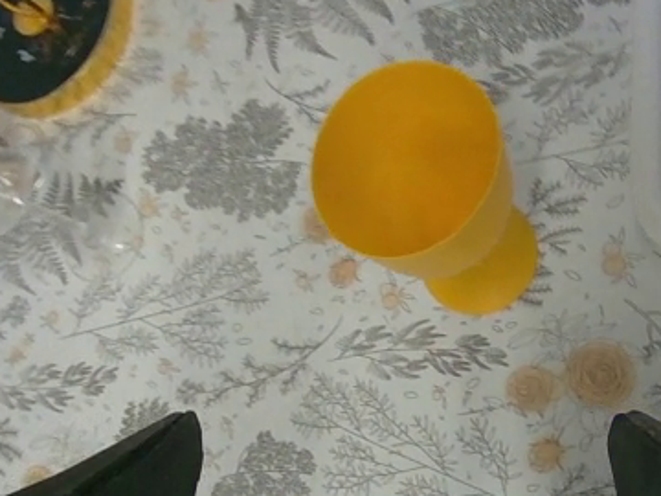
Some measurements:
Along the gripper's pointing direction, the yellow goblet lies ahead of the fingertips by 20.8 centimeters.
